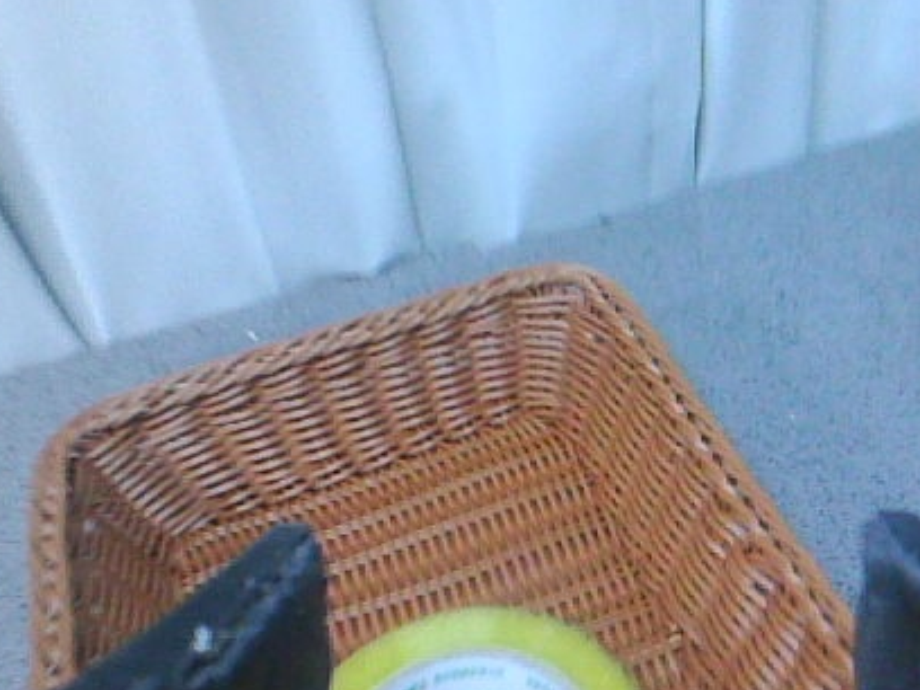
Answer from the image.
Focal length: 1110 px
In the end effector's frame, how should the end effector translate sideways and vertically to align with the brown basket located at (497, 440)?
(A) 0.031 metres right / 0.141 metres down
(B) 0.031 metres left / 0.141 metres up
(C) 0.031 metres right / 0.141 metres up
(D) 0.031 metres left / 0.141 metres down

D

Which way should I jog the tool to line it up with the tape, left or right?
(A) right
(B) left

B

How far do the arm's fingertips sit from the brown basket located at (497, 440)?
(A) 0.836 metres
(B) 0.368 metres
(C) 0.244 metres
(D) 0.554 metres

B

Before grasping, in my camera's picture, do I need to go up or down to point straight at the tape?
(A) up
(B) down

B

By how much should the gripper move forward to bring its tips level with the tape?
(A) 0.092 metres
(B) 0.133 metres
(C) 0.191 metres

C

